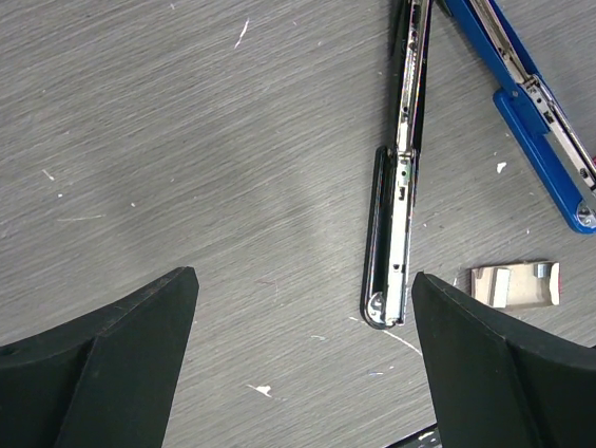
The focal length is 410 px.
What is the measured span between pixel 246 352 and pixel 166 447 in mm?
108

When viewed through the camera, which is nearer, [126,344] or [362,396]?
[126,344]

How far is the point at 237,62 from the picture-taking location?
328 mm

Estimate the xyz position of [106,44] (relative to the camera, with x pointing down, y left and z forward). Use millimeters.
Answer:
(-137, 147, 320)

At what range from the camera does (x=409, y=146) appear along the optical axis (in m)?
0.32

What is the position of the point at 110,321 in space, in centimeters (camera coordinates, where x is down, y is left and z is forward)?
(2.2, 4.2, 9.3)

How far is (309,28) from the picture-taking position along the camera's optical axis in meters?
0.33

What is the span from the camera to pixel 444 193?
0.35m

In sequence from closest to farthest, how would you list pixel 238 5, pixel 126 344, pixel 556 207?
1. pixel 126 344
2. pixel 238 5
3. pixel 556 207

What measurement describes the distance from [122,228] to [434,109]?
0.27 m

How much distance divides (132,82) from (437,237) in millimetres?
277

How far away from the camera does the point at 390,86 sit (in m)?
0.34

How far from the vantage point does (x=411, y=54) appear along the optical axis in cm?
31.0

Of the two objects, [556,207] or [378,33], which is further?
[556,207]

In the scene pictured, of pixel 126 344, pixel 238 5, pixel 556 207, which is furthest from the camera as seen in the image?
pixel 556 207

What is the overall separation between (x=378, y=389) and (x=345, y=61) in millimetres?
280

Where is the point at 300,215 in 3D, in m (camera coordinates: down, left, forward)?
(-0.007, -0.002, 0.342)

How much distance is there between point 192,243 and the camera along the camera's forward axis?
1.109 feet

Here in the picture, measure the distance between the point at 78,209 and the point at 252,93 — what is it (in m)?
0.17

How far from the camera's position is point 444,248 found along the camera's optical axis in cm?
35.4

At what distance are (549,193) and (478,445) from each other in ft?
1.08

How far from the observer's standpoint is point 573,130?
0.32 m

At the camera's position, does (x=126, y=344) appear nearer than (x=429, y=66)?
Yes
